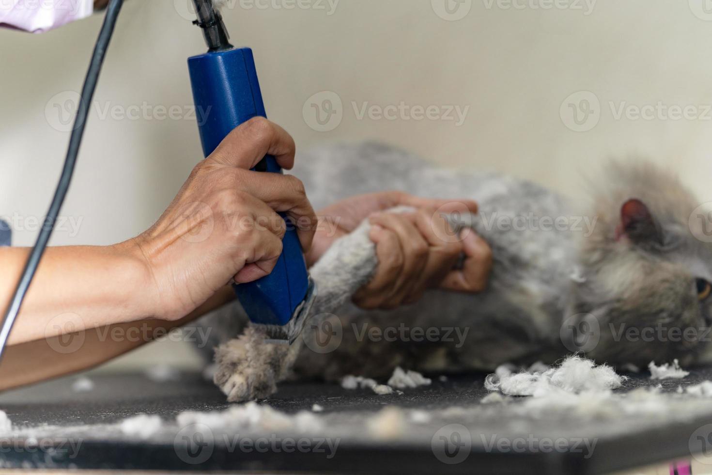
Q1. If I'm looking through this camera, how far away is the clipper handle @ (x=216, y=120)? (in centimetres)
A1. 52.0

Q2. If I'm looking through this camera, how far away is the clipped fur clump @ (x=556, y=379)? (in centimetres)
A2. 50.5

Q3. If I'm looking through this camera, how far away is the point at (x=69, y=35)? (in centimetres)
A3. 76.7

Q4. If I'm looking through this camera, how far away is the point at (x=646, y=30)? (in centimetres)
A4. 73.1

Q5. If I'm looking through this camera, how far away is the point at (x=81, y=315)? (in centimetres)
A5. 50.1

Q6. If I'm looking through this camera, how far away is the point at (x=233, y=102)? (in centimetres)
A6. 51.5

